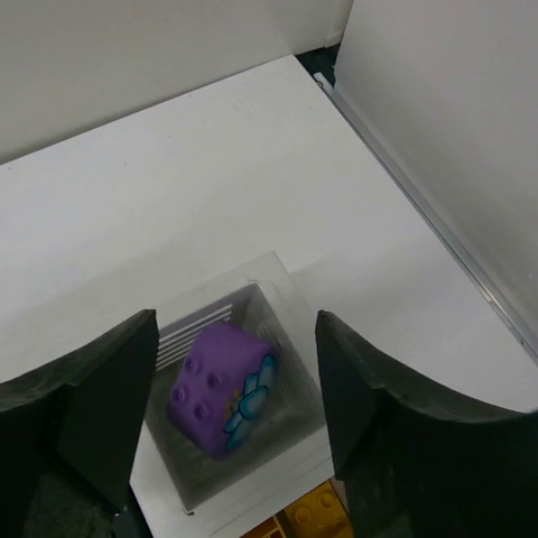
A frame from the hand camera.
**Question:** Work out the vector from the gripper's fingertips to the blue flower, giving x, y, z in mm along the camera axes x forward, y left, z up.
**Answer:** (68, -3, -52)

